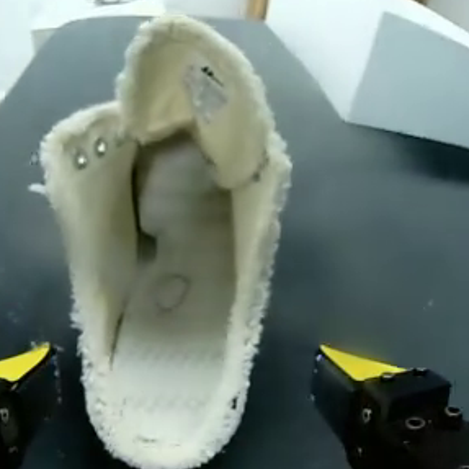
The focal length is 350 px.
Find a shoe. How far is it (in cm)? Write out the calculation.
Pixel: (160, 404)
Opposite edges: (67, 264), (278, 223)
Span in pixels = √((278 − 67)² + (264 − 223)²) = 215 px
Physical span ≈ 8.4 cm
Distance = focal length × physical span / span in pixels = 350 × 8.4 / 215 = 13.7 cm
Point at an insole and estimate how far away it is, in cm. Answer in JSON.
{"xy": [167, 363], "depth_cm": 16.2}
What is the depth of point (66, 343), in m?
0.18
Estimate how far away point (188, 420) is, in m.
0.14
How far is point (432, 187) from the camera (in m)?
0.29
